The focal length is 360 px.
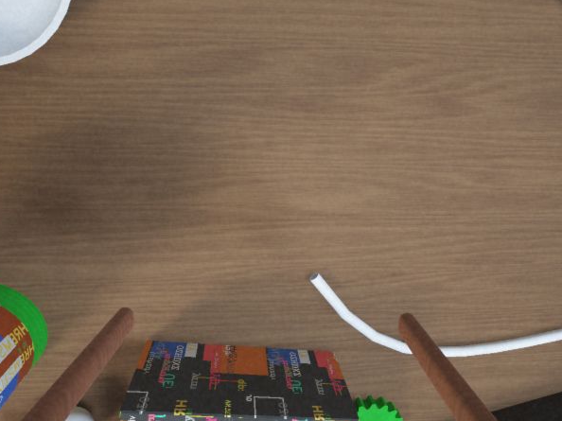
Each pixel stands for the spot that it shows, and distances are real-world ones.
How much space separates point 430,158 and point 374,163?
3.3 cm

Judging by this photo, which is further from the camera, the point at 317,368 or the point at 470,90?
the point at 317,368

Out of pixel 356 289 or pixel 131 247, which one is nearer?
pixel 131 247

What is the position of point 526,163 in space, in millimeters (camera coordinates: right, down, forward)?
(145, -28, 213)

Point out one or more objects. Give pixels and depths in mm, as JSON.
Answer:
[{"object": "gear", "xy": [377, 417], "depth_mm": 249}]

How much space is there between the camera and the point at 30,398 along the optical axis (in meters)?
0.222

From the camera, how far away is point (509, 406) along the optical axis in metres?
0.270

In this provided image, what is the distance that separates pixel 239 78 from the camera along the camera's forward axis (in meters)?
0.181

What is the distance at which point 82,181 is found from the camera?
187 millimetres

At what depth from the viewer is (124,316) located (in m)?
0.122

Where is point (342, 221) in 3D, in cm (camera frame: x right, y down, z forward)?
(3.7, 0.7, 21.1)

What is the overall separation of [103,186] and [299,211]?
0.108m

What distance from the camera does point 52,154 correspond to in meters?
0.181

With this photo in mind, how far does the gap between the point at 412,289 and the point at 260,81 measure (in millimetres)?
159

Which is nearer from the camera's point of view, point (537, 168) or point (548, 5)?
point (548, 5)

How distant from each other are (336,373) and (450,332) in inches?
3.43

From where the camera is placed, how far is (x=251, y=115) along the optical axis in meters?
0.187

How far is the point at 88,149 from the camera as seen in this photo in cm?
18.3
